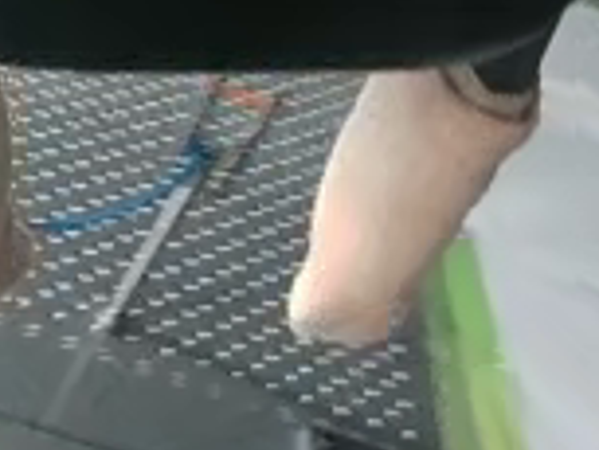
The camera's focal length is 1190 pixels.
Input: Can you tell if pixel x=569, y=248 is closer to the camera than the slim post at x=162, y=236?
Output: no
Input: I'd like the distance from the camera to pixel x=279, y=307. (in inches) Use a full sentence.
Output: In camera coordinates, pixel x=279, y=307 has a depth of 26.7 inches.
Input: Find out if pixel x=135, y=420 is farther than 16 inches from the camera
Output: yes
